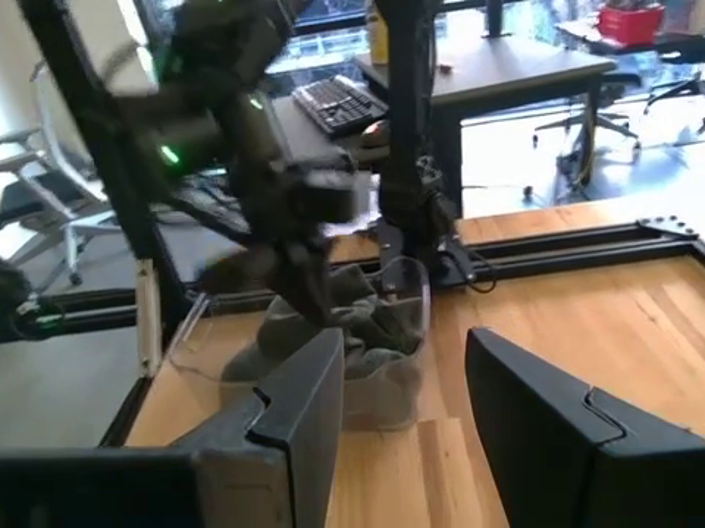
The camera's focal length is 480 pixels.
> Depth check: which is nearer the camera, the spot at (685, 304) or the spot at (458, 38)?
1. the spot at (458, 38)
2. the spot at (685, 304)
2.
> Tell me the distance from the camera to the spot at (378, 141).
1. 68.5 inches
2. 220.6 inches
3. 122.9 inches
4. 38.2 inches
4.
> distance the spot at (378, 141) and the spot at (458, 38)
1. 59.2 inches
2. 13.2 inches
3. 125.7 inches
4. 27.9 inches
4.
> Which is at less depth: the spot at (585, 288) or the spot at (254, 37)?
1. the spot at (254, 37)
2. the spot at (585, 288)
1.
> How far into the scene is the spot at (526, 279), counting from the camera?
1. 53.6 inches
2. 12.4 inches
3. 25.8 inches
3.
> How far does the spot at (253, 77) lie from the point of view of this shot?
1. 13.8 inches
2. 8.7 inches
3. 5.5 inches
1.
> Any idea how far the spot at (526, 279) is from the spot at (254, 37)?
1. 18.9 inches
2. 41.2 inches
1.
